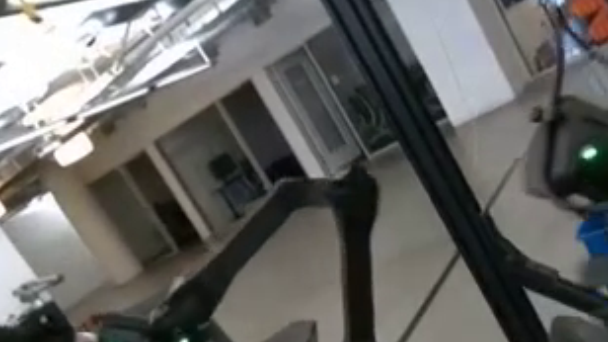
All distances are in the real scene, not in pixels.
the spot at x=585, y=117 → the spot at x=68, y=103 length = 19 ft
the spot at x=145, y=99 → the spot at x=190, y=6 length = 3 ft
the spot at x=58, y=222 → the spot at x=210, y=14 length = 7 ft
